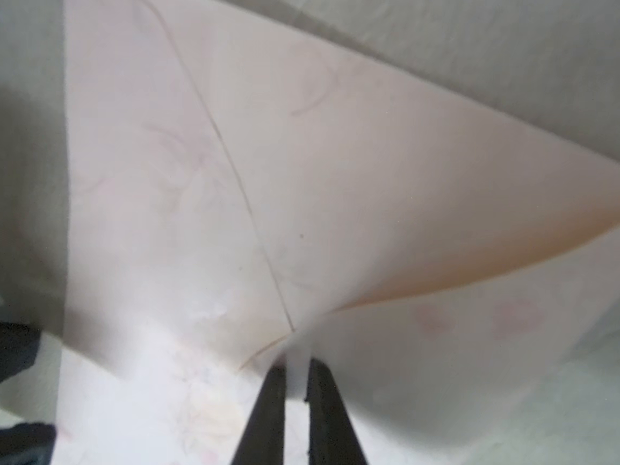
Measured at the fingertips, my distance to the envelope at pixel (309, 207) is 5 cm.
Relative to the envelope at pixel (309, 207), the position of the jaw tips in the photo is lower.
